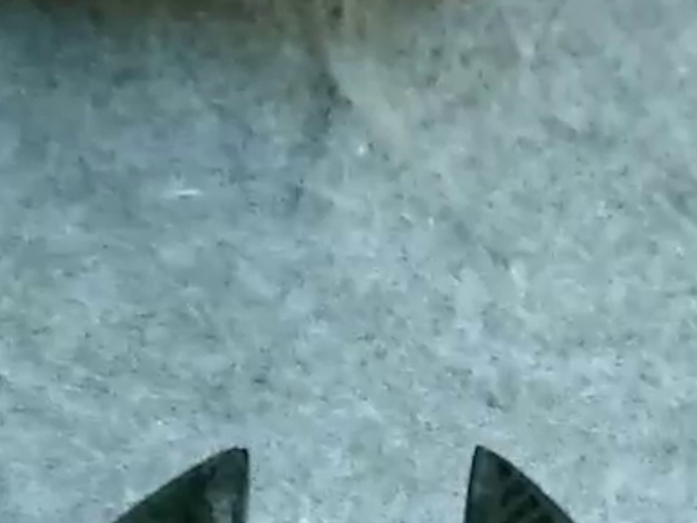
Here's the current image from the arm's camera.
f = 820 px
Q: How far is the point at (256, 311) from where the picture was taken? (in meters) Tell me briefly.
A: The point at (256, 311) appears at a camera distance of 0.174m.
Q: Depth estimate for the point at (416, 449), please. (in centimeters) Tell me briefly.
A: The point at (416, 449) sits 17.9cm from the camera.
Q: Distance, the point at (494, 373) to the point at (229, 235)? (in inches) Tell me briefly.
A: A string stretched from the point at (494, 373) to the point at (229, 235) would measure 2.6in.
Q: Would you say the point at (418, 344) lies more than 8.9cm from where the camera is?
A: yes
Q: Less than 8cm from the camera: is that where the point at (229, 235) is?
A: no
